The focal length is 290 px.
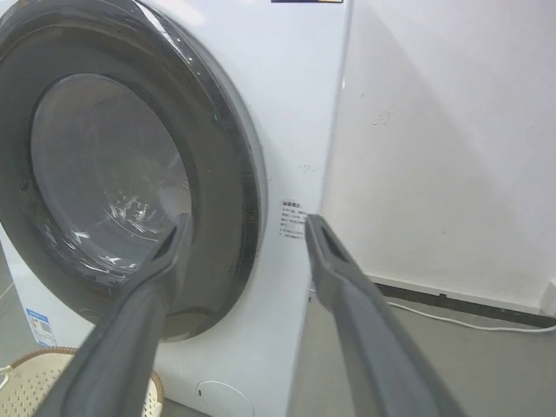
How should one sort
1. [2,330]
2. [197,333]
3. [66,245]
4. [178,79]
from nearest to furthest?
[178,79] < [197,333] < [66,245] < [2,330]

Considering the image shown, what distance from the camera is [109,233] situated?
464mm

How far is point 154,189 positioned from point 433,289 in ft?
2.813

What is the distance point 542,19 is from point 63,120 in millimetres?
970

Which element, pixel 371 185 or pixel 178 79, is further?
pixel 371 185

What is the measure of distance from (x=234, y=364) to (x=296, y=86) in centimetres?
42.2

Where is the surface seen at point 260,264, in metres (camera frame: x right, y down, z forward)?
(-0.024, 0.073, 0.371)

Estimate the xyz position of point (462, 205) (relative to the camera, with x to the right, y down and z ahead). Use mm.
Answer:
(489, -9, 813)

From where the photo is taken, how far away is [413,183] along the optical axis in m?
0.816

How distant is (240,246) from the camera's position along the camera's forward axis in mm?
305

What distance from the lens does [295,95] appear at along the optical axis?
29.1cm

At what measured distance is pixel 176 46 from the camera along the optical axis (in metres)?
0.258

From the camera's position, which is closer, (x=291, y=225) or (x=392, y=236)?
(x=291, y=225)

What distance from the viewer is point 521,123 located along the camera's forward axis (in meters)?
0.724

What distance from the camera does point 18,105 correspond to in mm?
356

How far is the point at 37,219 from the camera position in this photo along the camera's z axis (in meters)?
0.423

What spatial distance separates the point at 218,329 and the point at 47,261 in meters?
0.311
